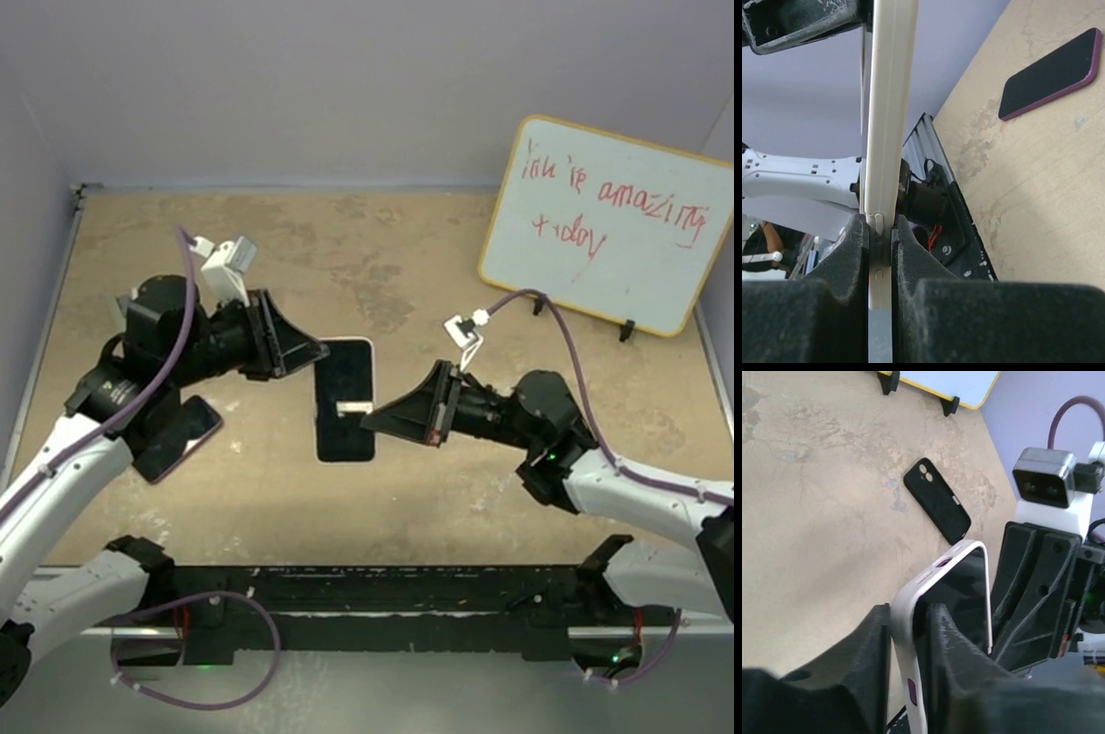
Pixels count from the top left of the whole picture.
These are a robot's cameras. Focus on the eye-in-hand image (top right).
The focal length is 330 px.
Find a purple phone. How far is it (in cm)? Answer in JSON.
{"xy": [1050, 73], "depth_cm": 39.9}
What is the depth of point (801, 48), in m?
0.636
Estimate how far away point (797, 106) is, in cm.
70.8
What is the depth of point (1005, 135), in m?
0.456
